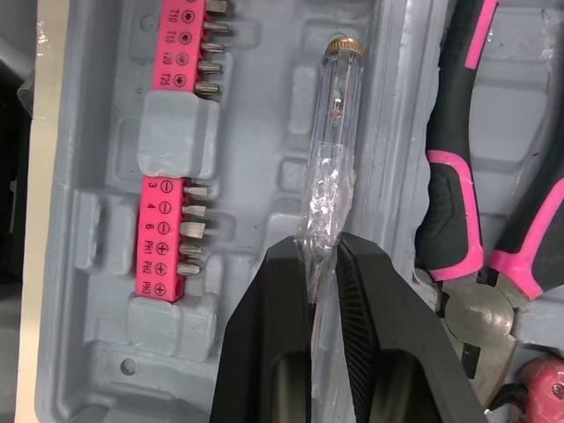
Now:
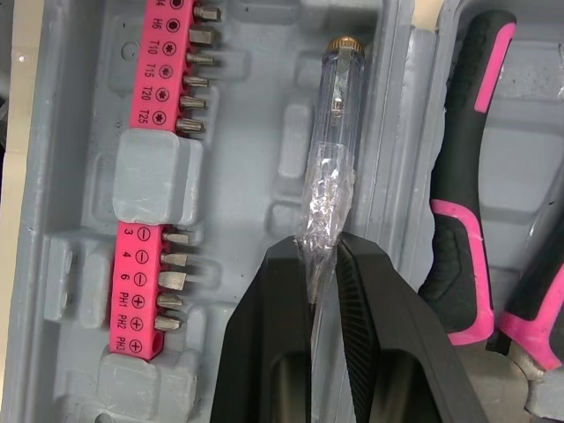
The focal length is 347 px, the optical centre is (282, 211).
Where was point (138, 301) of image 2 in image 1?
[162, 248]
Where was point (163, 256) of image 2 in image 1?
[184, 208]
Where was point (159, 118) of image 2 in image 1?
[179, 80]
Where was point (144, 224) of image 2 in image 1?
[166, 177]
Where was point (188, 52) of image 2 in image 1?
[204, 20]
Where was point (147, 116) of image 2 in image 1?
[169, 79]
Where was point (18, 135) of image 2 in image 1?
[45, 103]
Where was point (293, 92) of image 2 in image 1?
[301, 56]
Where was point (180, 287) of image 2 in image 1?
[199, 236]
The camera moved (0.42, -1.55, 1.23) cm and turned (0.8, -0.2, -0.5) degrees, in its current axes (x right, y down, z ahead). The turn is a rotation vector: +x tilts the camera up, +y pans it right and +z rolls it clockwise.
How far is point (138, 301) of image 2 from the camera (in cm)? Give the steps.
In image 1: (162, 248)
Lens distortion: small
With the camera's turn undone = (162, 248) rotated by (-0.8, 0.2, 0.5) degrees = (163, 252)
Disparity in y = 252 − 301 = -49 px
Pixels from centre = 252 − 211 = 41 px
Depth = (focal length × move down − pixels from centre × move ahead) ÷ disparity = (347 × (-1.55) − 41 × 1.23) ÷ (-49) = (-537.85 − 50.43) ÷ (-49) = -588.28 ÷ (-49) = 12.0 cm
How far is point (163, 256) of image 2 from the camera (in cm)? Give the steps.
In image 1: (184, 208)
Lens distortion: small
With the camera's turn undone = (184, 208) rotated by (-0.8, 0.2, 0.5) degrees = (185, 212)
Disparity in y = 212 − 256 = -44 px
Pixels from centre = 212 − 211 = 1 px
Depth = (focal length × move down − pixels from centre × move ahead) ÷ disparity = (347 × (-1.55) − 1 × 1.23) ÷ (-44) = (-537.85 − 1.23) ÷ (-44) = -539.08 ÷ (-44) = 12.3 cm
